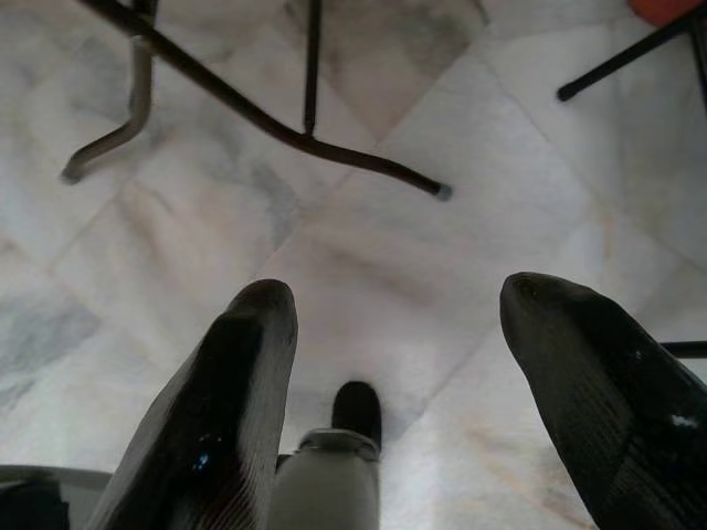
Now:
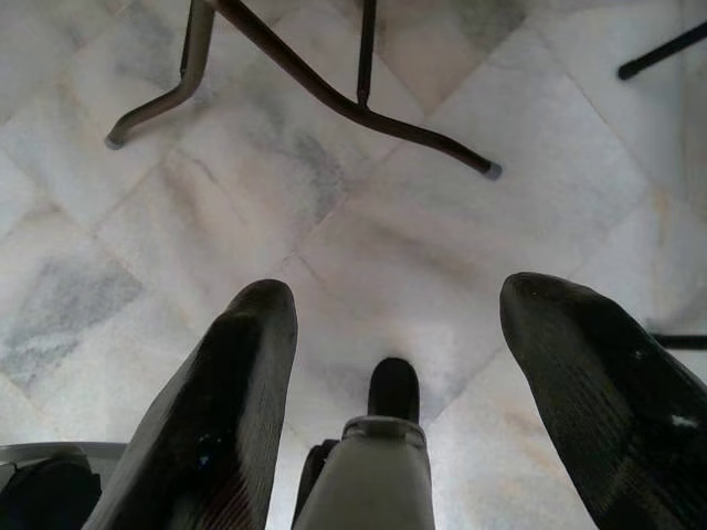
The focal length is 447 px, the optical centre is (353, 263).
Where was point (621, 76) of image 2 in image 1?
[560, 98]
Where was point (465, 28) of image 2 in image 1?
[412, 56]
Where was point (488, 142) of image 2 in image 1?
[439, 165]
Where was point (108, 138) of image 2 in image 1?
[63, 173]
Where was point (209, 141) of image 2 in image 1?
[165, 174]
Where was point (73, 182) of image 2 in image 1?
[28, 219]
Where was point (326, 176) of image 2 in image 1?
[282, 203]
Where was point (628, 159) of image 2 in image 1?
[571, 176]
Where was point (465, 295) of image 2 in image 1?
[422, 315]
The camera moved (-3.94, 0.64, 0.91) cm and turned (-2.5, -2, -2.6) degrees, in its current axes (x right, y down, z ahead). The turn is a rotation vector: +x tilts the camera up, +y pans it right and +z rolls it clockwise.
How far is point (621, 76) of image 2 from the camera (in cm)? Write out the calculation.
Same point in image 1: (560, 98)
Lens distortion: small
Without the rotation = (560, 98) rotated by (2.5, 2, 2.6) degrees = (591, 83)
Shift in x = 591 - 621 = -30 px
Pixels from centre = 591 - 353 = 238 px
Depth = (focal length × move right - pixels from centre × move ahead) / shift = (447 × (-3.94) - 238 × 0.91) / (-30) = (-1761.18 - 216.58) / (-30) = -1977.76 / (-30) = 65.9 cm
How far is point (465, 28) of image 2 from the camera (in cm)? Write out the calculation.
Same point in image 1: (412, 56)
Lens distortion: small
Without the rotation = (412, 56) rotated by (2.5, 2, 2.6) degrees = (439, 34)
Shift in x = 439 - 465 = -26 px
Pixels from centre = 439 - 353 = 86 px
Depth = (focal length × move right - pixels from centre × move ahead) / shift = (447 × (-3.94) - 86 × 0.91) / (-26) = (-1761.18 - 78.26) / (-26) = -1839.44 / (-26) = 70.7 cm
